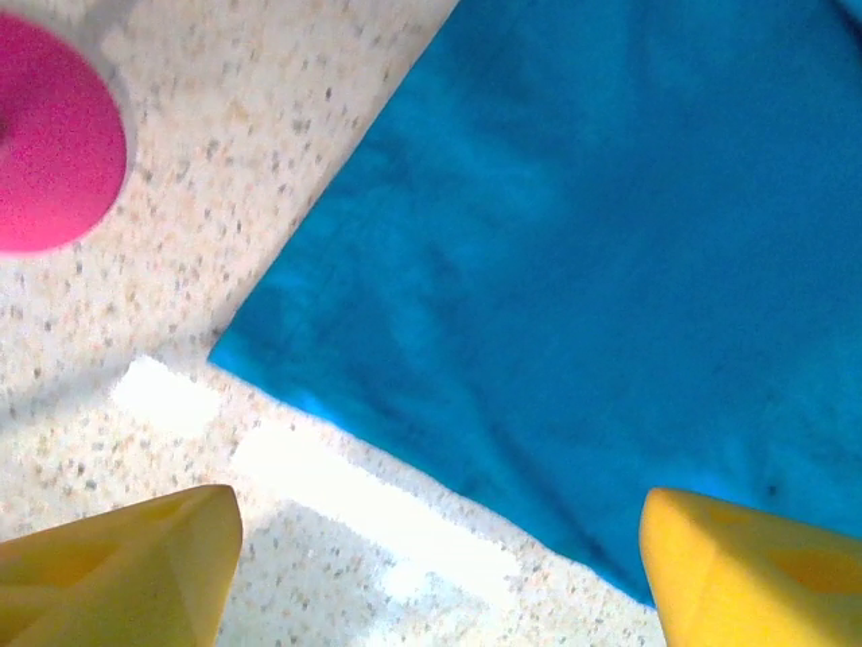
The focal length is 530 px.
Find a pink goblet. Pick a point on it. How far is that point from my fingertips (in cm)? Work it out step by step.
Where the fingertips would meet: pixel (438, 515), depth ≈ 9.3 cm
Pink goblet: pixel (47, 135), depth ≈ 16.8 cm
Forward = object depth − fingertip depth = 16.8 − 9.3 = 7.5 cm
Right of the fingertips ≈ -12.6 cm
Down from the fingertips ≈ -9.5 cm
Distance = √(forward² + right² + down²) = √(7.5² + (-12.6)² + (-9.5)²) = 17.5 cm
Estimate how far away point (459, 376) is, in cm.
21.0
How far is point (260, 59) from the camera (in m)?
0.176
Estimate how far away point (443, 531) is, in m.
0.226
